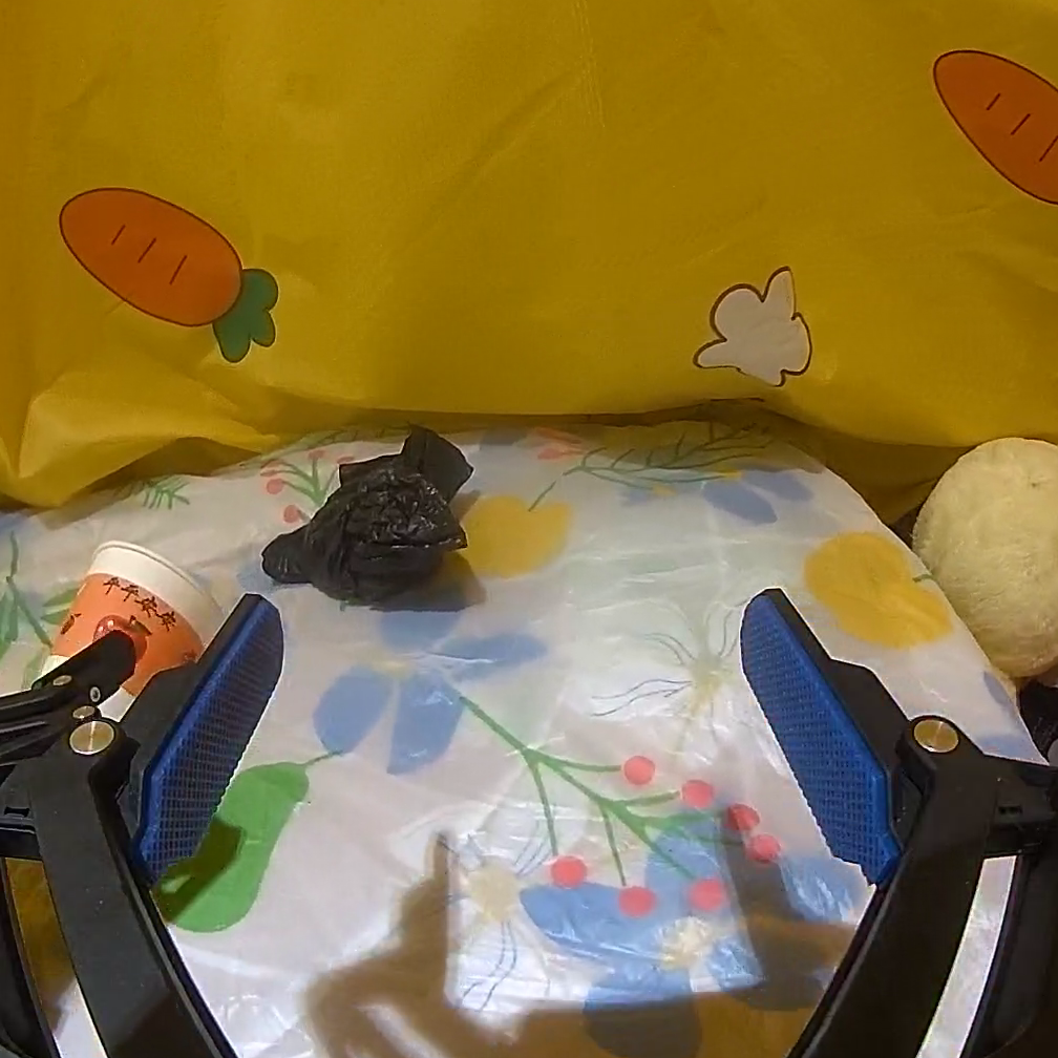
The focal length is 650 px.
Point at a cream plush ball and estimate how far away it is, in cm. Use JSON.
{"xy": [1016, 537], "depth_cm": 26.3}
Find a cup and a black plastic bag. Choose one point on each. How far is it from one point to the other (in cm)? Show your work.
Cup: pixel (142, 594), depth ≈ 23.2 cm
Black plastic bag: pixel (386, 528), depth ≈ 27.8 cm
Offset across the image ≈ 10.1 cm
Depth offset = 27.8 - 23.2 = 4.6 cm
Straight-line distance = √(offset across the image² + depth offset²) = √(10.1² + 4.6²) = 11.1 cm
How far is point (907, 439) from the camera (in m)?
0.352
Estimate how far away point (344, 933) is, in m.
0.160
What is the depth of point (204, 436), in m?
0.403
